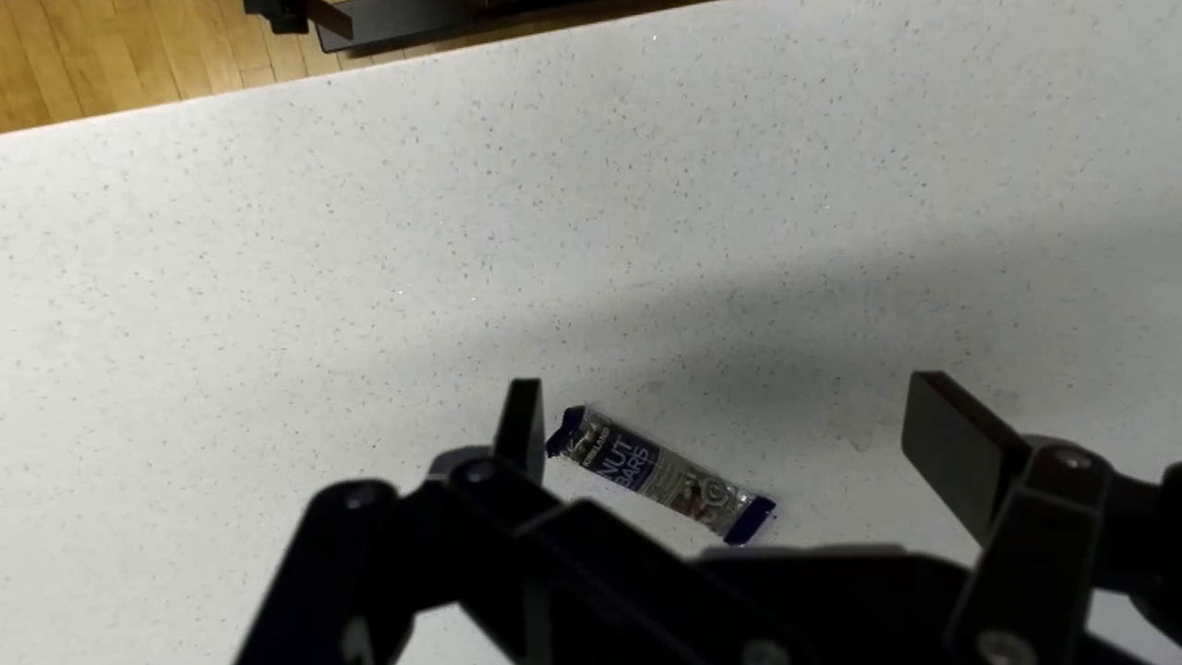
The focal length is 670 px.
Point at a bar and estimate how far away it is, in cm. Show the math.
Pixel: (660, 476)
Edges: (560, 427), (761, 524)
Span in pixels = √((761 - 560)² + (524 - 427)²) = 223 px
Physical span ≈ 15.9 cm
Distance from the camera = focal length × physical span / span in pixels = 670 × 15.9 / 223 = 47.8 cm
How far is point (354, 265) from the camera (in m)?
0.427
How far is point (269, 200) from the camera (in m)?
0.414
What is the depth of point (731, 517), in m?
0.473
